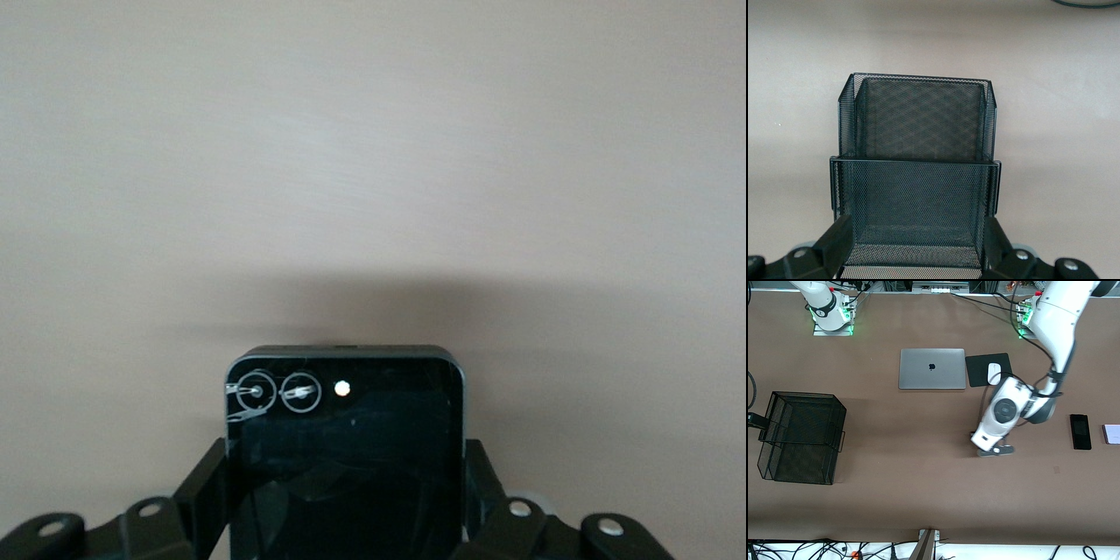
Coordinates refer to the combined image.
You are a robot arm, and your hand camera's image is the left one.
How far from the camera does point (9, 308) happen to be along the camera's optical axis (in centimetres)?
19.9

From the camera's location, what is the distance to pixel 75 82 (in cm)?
18.6

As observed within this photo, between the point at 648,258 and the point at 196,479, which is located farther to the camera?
the point at 648,258

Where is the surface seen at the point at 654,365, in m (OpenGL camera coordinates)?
(0.120, -0.035, -0.194)

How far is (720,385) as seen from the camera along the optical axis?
0.637 ft

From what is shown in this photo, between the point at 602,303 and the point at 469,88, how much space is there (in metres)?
0.105

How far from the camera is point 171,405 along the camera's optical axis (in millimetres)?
203

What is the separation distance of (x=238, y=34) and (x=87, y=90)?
0.068 meters

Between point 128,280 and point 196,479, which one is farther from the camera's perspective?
point 128,280

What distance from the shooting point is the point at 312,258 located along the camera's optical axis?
193mm

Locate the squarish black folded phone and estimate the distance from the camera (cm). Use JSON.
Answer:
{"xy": [344, 461], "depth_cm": 13.1}

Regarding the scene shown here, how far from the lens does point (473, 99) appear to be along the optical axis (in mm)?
183

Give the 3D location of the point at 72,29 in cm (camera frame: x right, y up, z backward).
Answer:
(-12.4, 10.4, -18.3)

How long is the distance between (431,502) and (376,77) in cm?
15.7

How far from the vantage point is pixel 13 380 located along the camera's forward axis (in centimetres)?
20.3

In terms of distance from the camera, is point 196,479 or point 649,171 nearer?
point 196,479

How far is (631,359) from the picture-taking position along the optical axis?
0.636 feet

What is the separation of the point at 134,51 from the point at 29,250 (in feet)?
0.318
